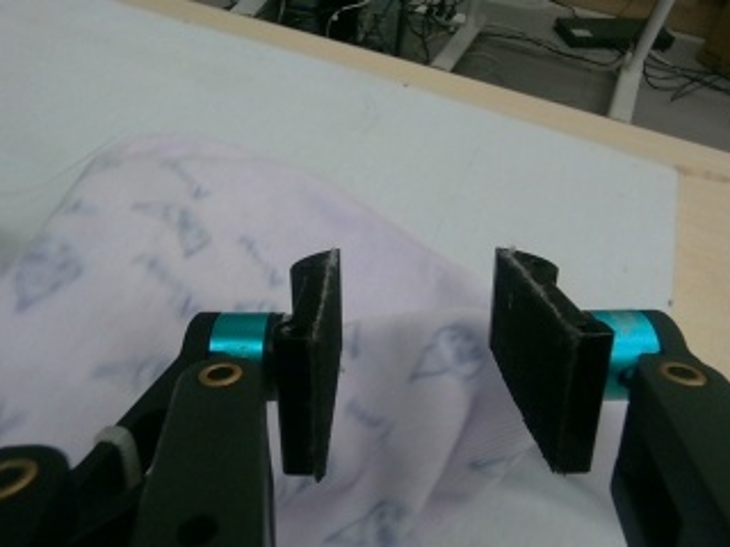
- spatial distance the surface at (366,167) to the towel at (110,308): 163 mm.
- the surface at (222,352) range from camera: 78 mm.
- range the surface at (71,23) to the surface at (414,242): 350 mm.
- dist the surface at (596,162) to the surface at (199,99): 269 mm.
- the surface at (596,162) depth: 323 mm.
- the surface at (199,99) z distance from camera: 339 mm.
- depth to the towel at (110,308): 208 mm.
